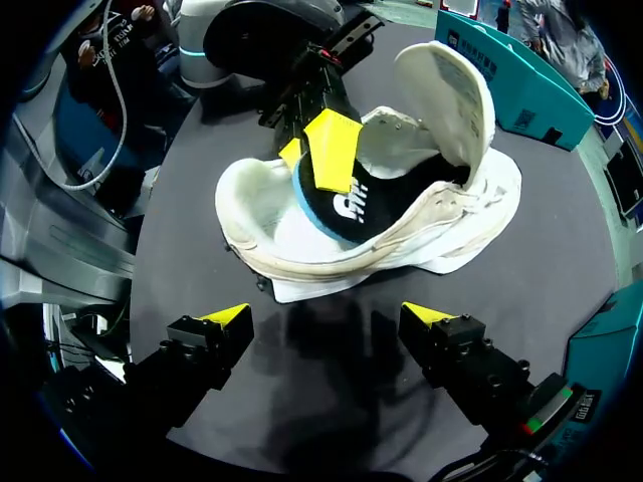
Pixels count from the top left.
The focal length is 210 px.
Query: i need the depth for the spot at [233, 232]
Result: 0.100 meters
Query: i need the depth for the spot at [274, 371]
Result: 0.161 meters
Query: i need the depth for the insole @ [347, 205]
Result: 0.112 meters
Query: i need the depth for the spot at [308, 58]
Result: 0.101 meters
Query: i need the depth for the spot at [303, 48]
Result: 0.100 meters
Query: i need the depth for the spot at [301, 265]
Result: 0.112 meters
